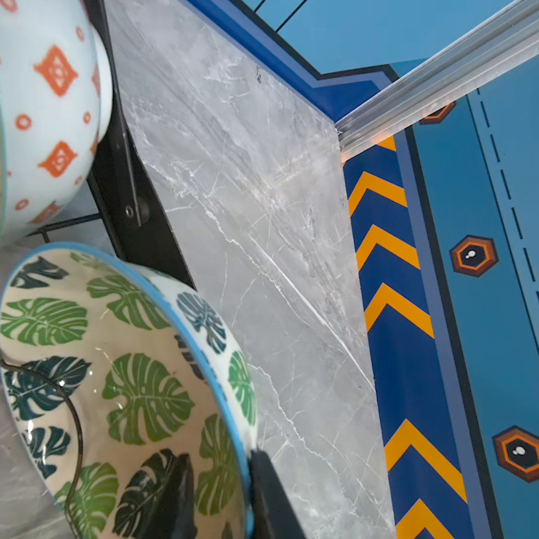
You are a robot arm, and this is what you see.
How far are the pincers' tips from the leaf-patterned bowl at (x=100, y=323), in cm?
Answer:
The fingertips are 8.9 cm from the leaf-patterned bowl at (x=100, y=323).
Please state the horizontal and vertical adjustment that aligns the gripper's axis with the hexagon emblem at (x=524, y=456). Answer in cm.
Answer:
In the gripper frame, pointing the fingers straight at the hexagon emblem at (x=524, y=456) calls for a shift of 30.1 cm right and 20.4 cm down.
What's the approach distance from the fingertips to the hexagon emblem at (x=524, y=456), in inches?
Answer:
6.4 in more.
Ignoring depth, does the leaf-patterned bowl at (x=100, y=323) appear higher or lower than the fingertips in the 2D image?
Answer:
In the 2D image, the leaf-patterned bowl at (x=100, y=323) appears higher than the fingertips.
